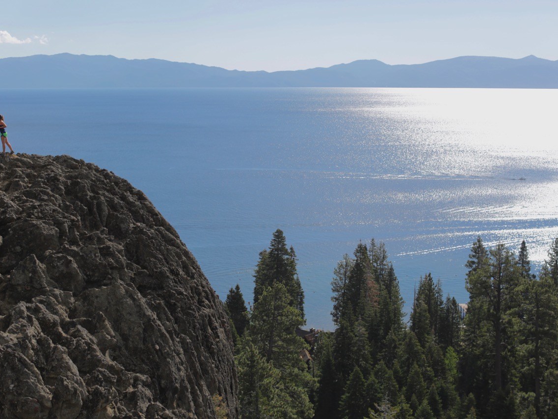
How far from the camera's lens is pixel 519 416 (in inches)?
1513

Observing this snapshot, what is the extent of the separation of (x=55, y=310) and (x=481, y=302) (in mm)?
34251

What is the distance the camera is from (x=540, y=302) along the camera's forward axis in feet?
143

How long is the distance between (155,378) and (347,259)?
195ft

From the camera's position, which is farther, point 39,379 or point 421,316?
point 421,316

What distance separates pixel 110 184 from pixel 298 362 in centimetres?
1892

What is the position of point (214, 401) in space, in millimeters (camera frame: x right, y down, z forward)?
(-2043, 6097, 18807)

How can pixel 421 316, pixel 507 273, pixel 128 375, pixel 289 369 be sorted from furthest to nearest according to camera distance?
pixel 421 316, pixel 507 273, pixel 289 369, pixel 128 375

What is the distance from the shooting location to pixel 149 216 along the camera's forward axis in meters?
21.9

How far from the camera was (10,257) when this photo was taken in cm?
1650

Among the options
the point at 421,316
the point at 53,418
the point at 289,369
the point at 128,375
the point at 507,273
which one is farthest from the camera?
the point at 421,316

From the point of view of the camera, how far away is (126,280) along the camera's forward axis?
1759 centimetres

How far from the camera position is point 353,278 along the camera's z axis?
63.6 meters

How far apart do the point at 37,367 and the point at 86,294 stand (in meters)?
3.30

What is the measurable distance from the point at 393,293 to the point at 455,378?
18247mm

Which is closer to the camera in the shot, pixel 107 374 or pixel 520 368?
pixel 107 374

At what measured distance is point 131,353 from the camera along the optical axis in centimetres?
1590

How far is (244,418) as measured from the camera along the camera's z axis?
2743cm

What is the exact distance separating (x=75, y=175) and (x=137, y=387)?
8.99 m

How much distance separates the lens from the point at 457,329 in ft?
196

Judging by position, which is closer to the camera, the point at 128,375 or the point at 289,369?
the point at 128,375

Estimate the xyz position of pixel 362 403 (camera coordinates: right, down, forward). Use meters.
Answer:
(5.66, 13.07, 40.12)

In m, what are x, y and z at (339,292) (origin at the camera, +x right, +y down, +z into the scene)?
(7.16, 9.78, 70.53)
